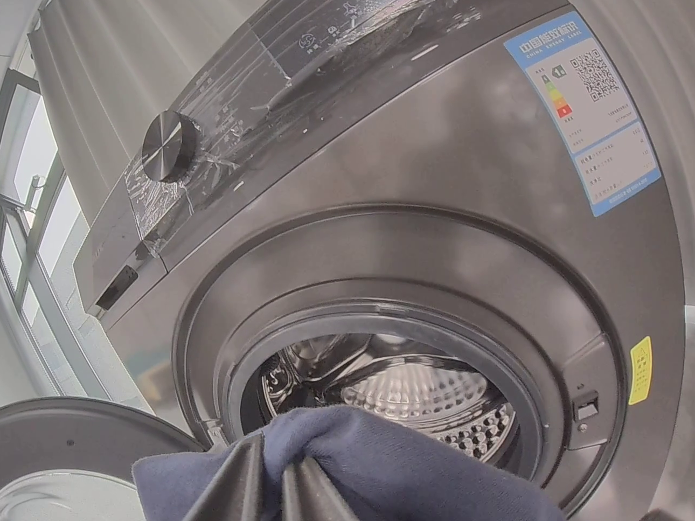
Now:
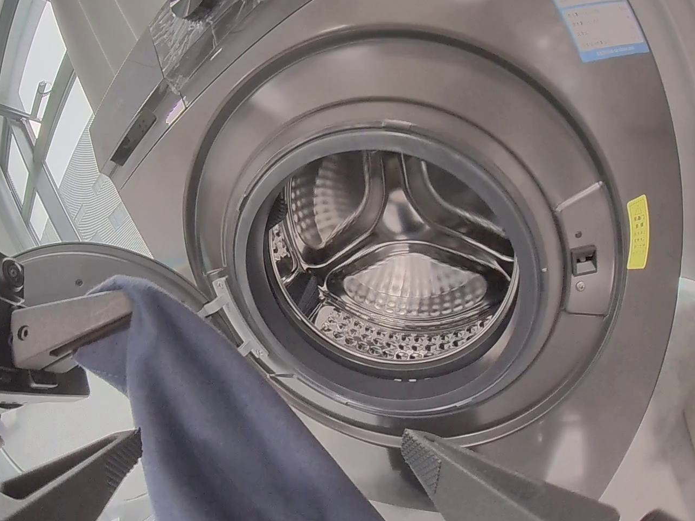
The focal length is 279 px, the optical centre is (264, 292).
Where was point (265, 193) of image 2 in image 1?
[256, 363]
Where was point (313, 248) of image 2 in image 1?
[308, 361]
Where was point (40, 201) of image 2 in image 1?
[32, 291]
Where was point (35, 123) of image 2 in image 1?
[29, 214]
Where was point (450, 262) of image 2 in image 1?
[449, 367]
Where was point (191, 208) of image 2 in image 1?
[180, 364]
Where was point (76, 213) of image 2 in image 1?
[67, 306]
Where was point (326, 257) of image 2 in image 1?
[322, 371]
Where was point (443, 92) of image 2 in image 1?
[438, 270]
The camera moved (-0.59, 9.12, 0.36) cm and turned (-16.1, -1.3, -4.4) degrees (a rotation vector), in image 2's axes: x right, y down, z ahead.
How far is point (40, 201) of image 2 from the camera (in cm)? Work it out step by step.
Match in image 1: (32, 291)
Lens distortion: too large to triangulate
Depth ≈ 230.1 cm
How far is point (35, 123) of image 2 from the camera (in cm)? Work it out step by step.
Match in image 1: (29, 214)
Lens distortion: too large to triangulate
Depth ≈ 181.4 cm
